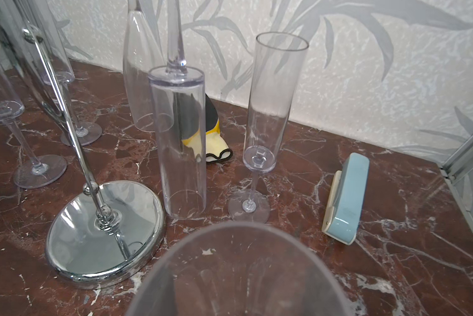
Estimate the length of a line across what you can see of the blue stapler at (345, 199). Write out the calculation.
Physical size ~ 15.0 cm
Endpoints: (337, 240), (356, 153)
Size in pixels = sqrt((356 - 337)**2 + (240 - 153)**2) = 89 px
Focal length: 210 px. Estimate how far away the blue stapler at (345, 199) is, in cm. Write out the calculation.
Depth = focal length * physical size / size in pixels = 210 * 15.0 / 89 = 35.4 cm
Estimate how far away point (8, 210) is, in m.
0.308
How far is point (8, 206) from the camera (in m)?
0.312
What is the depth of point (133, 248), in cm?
27.5
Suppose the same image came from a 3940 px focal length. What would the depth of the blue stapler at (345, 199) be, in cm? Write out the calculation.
Depth = focal length * physical size / size in pixels = 3940 * 15.0 / 89 = 664.0 cm
